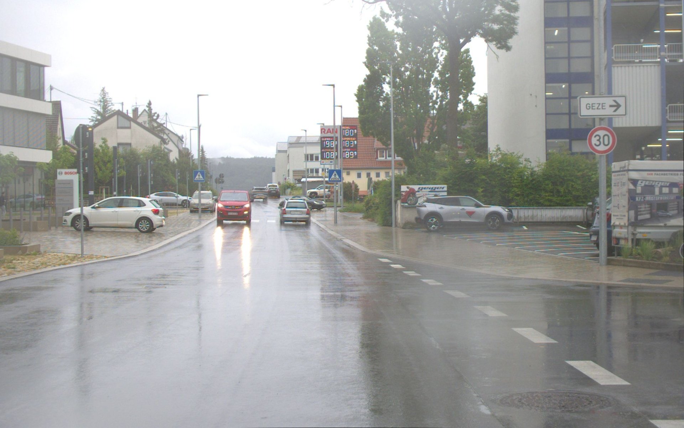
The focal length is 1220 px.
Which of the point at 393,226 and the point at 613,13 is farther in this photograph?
the point at 613,13

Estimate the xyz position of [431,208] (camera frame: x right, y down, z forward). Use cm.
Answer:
(398, -7, 5268)

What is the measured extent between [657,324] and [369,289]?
4405 cm

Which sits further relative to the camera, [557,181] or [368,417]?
[557,181]

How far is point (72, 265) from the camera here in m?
26.7

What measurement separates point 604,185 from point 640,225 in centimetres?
3190

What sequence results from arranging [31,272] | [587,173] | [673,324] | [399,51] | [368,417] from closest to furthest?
[368,417], [31,272], [673,324], [587,173], [399,51]

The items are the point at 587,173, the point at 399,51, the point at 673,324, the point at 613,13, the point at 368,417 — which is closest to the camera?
the point at 368,417

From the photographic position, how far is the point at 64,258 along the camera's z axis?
28819 millimetres

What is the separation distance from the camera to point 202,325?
7942 centimetres

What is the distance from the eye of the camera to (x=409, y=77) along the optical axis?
73146 mm

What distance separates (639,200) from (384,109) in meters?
45.8

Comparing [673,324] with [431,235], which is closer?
[673,324]

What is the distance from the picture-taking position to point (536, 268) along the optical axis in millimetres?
25715

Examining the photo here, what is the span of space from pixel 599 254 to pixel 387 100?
41656 mm

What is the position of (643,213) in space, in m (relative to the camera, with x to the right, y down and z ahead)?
(6.49, 0.08, 26.11)

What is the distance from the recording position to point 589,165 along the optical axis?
57814mm

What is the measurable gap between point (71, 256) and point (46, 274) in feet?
18.2

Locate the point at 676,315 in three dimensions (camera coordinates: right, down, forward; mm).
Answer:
(7221, 2256, 26185)

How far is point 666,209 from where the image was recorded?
26.2 meters

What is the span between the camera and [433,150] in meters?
72.0

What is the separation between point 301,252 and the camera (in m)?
67.7

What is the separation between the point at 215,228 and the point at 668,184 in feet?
183
